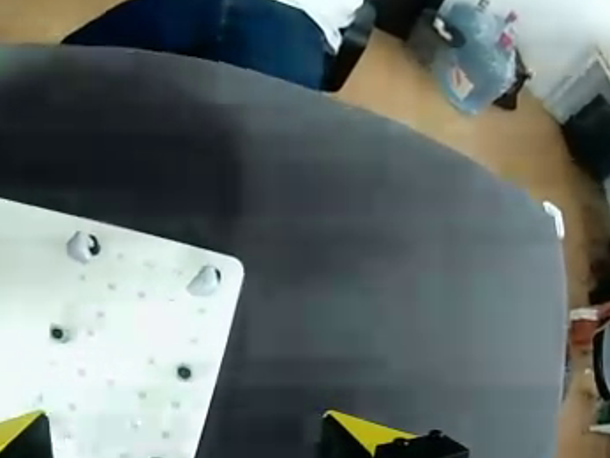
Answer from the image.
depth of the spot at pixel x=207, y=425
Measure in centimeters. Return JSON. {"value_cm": 19.7}
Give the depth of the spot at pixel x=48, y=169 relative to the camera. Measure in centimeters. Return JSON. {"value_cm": 23.0}
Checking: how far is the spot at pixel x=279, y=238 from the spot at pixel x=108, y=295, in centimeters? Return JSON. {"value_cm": 12.2}
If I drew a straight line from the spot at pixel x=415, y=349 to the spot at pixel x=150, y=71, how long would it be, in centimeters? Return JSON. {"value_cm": 32.0}
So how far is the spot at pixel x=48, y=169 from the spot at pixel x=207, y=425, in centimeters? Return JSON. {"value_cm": 21.7}
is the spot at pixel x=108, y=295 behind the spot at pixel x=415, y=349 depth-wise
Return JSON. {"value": false}
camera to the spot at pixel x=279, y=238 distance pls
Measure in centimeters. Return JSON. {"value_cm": 26.3}
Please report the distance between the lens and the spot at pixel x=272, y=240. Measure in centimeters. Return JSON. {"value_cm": 26.1}
